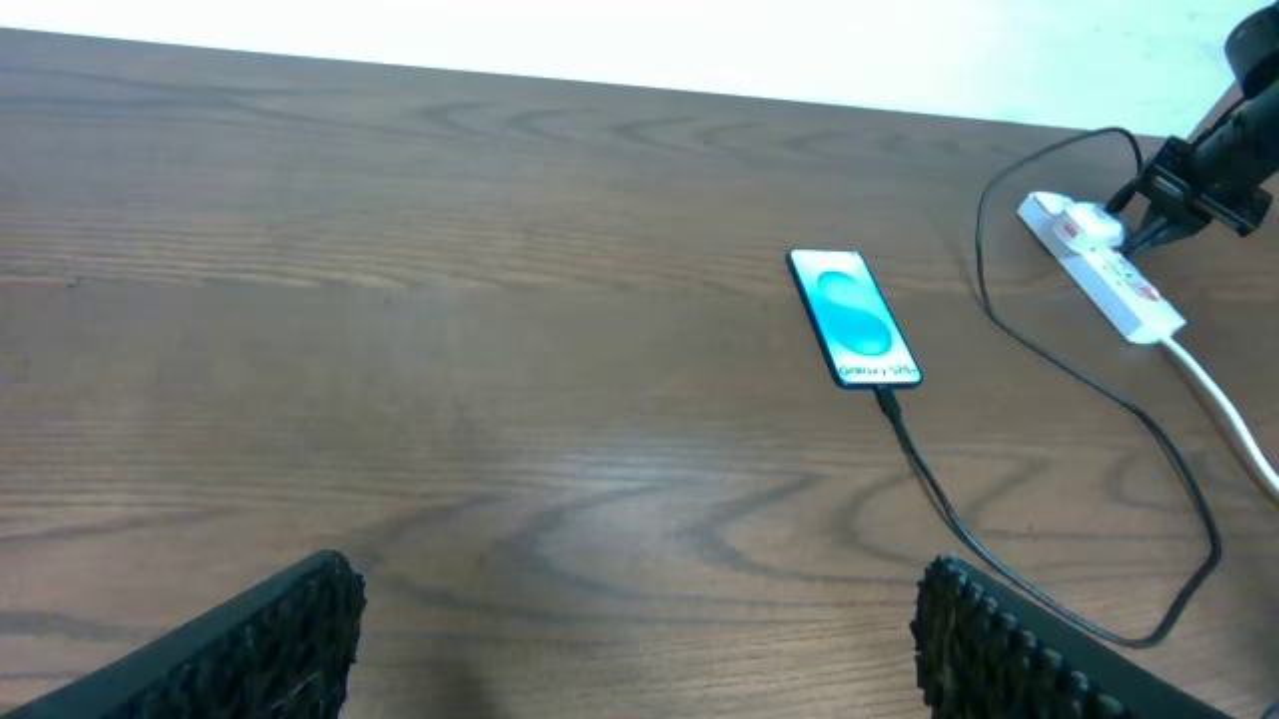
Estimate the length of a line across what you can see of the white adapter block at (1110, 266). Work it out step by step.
Actual span ≈ 18.1 cm
Endpoints: (1046, 193), (1170, 334)
Span in pixels = √((1170 - 1046)² + (334 - 193)²) = 188 px
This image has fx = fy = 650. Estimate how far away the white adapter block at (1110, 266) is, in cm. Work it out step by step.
Distance from the camera = focal length × actual span / span in pixels = 650 × 18.1 / 188 = 62.6 cm
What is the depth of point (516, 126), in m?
0.66
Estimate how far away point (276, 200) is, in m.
0.52
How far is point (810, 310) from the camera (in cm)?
55.0
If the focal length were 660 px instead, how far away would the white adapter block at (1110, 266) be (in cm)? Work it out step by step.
Distance from the camera = focal length × actual span / span in pixels = 660 × 18.1 / 188 = 63.5 cm
